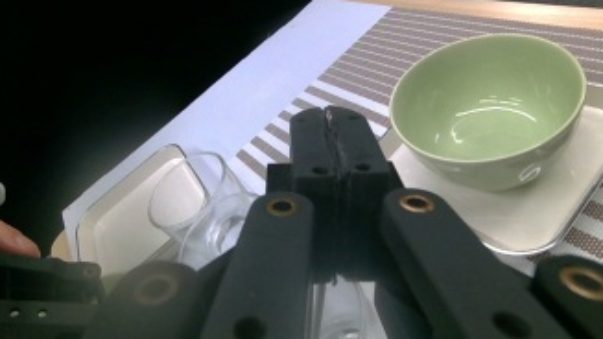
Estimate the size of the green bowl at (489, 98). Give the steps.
Actual size ≈ 12.0 cm
Edge pixels: (416, 64), (565, 145)
Size in pixels = √((565 - 416)² + (145 - 64)²) = 170 px
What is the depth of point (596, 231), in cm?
23.8
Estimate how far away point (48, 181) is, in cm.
121.8
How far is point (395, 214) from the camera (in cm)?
6.6
